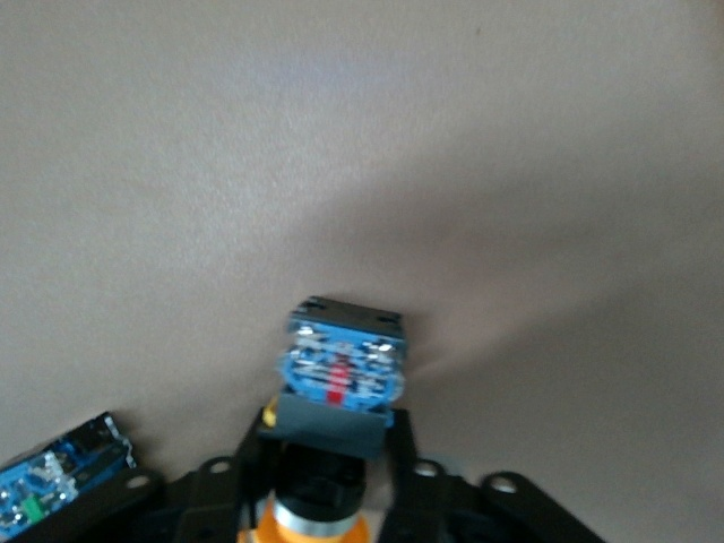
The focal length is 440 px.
Query: Is the separation between the point at (39, 500) and the camera under 0.06 m? True or false?
Result: false
Query: What distance is the yellow button seen at (270, 414) from the camera at (metres)?
Result: The camera is 0.132 m from the yellow button seen at (270, 414).
Query: What's the z-distance of the point at (153, 458) from the camera (metres)?
Result: It's 0.165 m away.
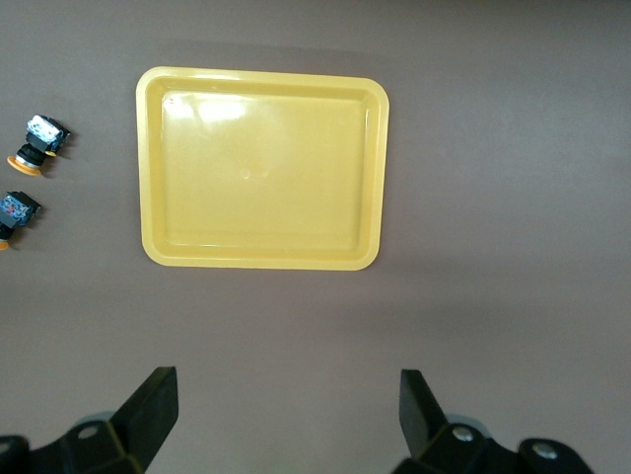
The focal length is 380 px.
Query: Is the separation between the point at (612, 401) and the camera under 0.3 m? True or false?
Result: false
Query: What distance is the yellow tray seen at (261, 169) from the camera at (metres)?
Result: The camera is 0.545 m from the yellow tray seen at (261, 169).
Query: What's the z-distance of the point at (163, 306) from the camera (metres)?
Result: It's 0.574 m away.
